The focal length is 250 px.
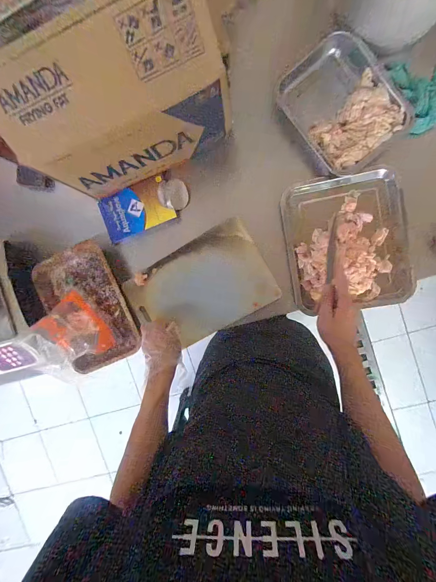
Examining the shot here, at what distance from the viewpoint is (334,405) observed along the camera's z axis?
41.1cm

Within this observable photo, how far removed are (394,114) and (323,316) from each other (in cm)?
44.1

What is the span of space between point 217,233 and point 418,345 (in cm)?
142.7

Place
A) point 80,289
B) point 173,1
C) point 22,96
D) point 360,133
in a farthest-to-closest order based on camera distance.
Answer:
point 80,289, point 360,133, point 22,96, point 173,1

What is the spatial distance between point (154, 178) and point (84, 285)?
336 mm

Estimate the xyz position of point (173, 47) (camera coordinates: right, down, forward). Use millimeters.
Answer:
(-64, -352, 358)

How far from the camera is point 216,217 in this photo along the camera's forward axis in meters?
0.65

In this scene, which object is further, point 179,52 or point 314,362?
point 314,362

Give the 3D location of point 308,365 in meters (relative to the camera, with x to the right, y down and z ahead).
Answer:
(0.170, 0.140, 0.466)

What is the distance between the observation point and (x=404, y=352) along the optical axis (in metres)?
1.34

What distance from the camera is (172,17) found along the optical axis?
1.122 feet

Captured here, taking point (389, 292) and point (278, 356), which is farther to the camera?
point (389, 292)

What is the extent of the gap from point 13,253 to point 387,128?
914 mm

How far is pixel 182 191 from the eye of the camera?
0.60 meters

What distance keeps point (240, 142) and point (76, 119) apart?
0.34m

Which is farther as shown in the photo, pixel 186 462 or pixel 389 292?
pixel 389 292

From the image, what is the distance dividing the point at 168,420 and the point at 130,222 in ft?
1.50

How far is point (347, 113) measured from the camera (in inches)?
20.91

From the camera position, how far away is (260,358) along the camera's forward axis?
49.9cm

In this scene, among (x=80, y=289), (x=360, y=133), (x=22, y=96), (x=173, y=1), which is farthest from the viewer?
(x=80, y=289)

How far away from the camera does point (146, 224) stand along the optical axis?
610 mm

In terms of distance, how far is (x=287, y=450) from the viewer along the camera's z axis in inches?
15.80

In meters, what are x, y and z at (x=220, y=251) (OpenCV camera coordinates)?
(0.007, -0.100, 0.622)
